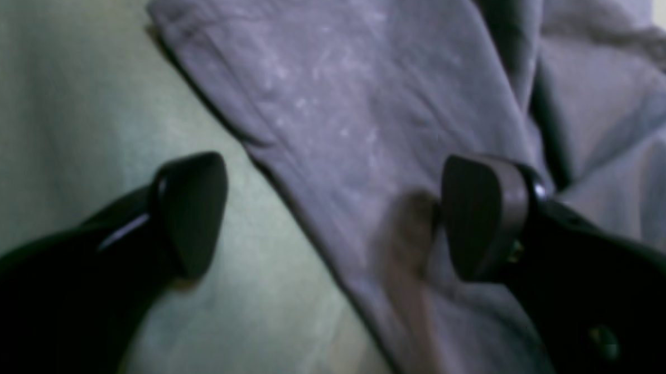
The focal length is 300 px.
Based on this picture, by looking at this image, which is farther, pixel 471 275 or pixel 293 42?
pixel 293 42

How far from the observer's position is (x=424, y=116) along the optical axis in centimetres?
13.5

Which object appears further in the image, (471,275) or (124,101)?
(124,101)

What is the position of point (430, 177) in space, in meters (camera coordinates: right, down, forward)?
(0.041, -0.004, 0.127)

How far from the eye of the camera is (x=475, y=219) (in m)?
0.079

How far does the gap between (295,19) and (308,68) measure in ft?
0.079

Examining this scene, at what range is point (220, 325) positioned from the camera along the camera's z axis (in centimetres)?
10.5

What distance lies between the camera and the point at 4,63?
0.104 metres

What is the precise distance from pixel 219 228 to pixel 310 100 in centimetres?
6.3

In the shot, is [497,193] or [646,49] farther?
[646,49]

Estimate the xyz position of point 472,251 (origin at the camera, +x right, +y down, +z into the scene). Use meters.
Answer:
(0.037, 0.017, 0.079)

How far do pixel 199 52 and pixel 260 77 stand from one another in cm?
2.5

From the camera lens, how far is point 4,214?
97 millimetres

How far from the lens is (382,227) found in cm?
12.4

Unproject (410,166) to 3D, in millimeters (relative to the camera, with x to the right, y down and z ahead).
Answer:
(33, -9, 130)

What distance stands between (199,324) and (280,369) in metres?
0.032

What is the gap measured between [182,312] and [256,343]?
2.8 cm

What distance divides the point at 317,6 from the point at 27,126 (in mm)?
119

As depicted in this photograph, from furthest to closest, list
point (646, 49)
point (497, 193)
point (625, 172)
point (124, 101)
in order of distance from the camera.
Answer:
point (646, 49) → point (625, 172) → point (124, 101) → point (497, 193)

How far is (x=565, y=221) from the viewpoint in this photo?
63 millimetres

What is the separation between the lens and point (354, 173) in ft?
0.414

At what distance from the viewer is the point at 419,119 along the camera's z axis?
0.442 feet

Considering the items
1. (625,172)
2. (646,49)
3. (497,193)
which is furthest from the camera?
(646,49)
